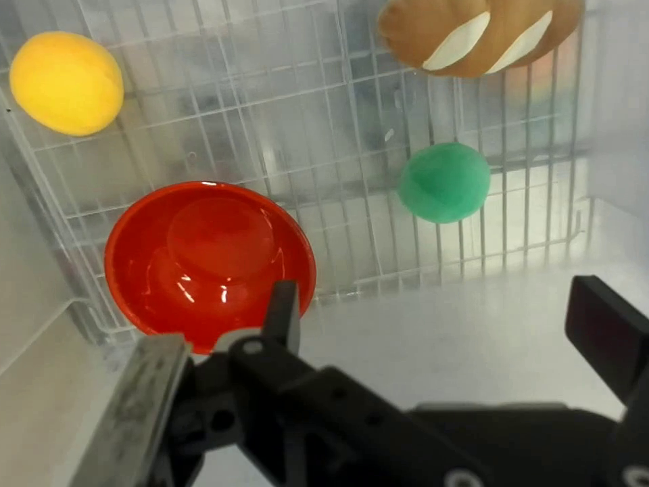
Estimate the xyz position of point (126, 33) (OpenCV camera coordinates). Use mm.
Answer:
(-141, -150, 363)

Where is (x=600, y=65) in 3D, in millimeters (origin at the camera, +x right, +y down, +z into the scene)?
(216, -140, 379)

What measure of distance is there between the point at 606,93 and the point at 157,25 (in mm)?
349

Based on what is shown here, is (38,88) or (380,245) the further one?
(380,245)

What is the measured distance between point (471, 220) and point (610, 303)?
0.313 meters

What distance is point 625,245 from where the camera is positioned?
0.448 meters

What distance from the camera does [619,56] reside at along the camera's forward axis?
376mm

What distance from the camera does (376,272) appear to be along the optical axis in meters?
0.463

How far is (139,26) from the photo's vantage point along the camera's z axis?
0.361 meters

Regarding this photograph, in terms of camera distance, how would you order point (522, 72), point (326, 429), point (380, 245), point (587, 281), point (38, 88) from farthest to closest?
point (380, 245) → point (522, 72) → point (38, 88) → point (587, 281) → point (326, 429)

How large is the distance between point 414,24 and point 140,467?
12.07 inches

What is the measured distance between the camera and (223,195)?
397 mm

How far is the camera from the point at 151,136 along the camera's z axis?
39.8 centimetres

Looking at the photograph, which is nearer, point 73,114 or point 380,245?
point 73,114

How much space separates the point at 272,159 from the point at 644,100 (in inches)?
12.07

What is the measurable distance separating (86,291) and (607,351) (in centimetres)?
43.7

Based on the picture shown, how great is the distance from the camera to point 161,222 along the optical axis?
0.406m

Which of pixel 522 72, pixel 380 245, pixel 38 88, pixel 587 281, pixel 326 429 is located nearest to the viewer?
pixel 326 429

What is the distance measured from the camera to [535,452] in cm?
8.3

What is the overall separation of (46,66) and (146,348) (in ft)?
0.883

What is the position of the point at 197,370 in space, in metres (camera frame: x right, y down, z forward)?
(-0.029, 0.029, 0.115)

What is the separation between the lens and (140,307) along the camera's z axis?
404 millimetres

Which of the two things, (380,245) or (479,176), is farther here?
(380,245)
